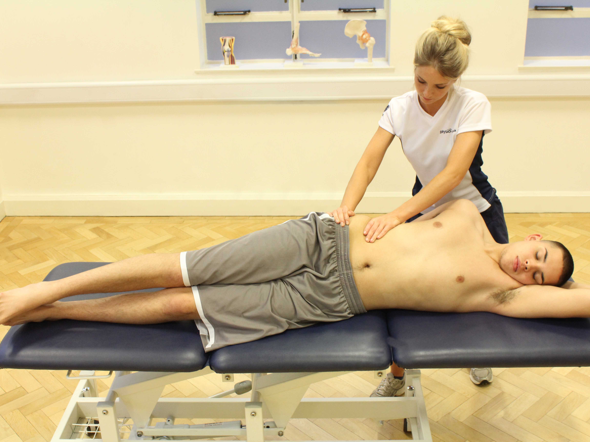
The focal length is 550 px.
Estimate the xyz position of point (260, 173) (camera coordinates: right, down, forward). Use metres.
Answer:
(-0.21, -0.30, 3.45)

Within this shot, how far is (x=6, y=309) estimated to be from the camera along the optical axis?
1.47m

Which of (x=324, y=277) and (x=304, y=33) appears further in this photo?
(x=304, y=33)

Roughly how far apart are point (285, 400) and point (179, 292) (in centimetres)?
42

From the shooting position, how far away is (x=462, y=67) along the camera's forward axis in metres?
1.56

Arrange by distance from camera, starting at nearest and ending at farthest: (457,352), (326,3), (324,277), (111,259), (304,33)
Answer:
(457,352) → (324,277) → (111,259) → (326,3) → (304,33)

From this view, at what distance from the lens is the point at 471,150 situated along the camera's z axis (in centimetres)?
172

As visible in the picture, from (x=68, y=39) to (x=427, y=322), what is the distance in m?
2.75

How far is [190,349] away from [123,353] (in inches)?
6.6

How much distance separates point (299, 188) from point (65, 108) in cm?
151

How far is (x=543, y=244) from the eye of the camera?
5.22ft

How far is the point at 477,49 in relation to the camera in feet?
10.2

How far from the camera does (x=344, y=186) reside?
344cm

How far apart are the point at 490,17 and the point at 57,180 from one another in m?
2.79

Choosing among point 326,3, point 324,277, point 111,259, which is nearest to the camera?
point 324,277

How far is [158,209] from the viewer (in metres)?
3.53

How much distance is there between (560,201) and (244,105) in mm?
2037

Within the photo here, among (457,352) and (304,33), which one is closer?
(457,352)

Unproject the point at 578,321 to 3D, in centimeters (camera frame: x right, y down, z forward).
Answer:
(77, 27, 149)

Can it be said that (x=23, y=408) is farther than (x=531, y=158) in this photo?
No

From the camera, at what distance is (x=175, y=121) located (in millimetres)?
3356

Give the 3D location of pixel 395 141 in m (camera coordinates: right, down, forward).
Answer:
(0.61, -0.48, 3.31)

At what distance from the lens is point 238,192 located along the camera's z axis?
3.50 metres
